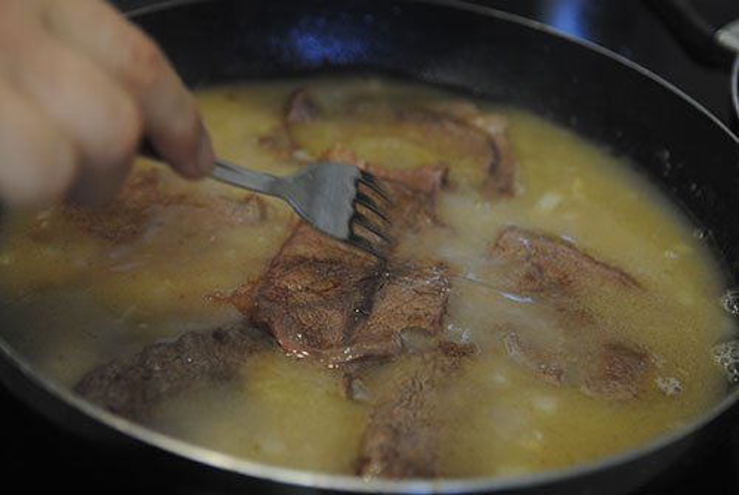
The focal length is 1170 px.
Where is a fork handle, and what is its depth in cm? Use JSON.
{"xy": [228, 173], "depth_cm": 39.6}
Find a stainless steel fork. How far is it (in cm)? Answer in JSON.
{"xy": [319, 198], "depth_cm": 43.8}
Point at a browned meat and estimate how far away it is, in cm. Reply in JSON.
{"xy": [416, 129], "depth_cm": 55.0}
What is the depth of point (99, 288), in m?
0.444
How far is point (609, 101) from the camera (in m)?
0.550
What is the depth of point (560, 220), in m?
0.508
